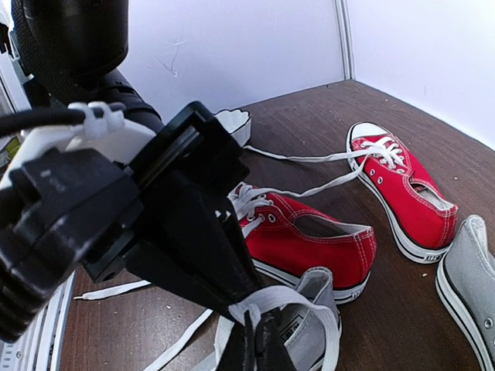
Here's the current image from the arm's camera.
> Does the red sneaker at [421, 218] lie on the left-hand or right-hand side of the gripper?
[A] right [B] left
[A]
> Is the target, the grey shoe at [465, 281], left or right of where the fingers are?
[A] right [B] left
[A]
> How far should the end effector advance along its axis to be level with the red sneaker at [421, 218]?
[A] 0.04 meters [B] 0.07 meters [C] 0.20 meters [D] 0.11 meters
[D]
> Robot, how far forward along the gripper's pointing direction is the grey shoe at [465, 281] from your fingertips?
[A] 0.03 meters [B] 0.05 meters
[B]
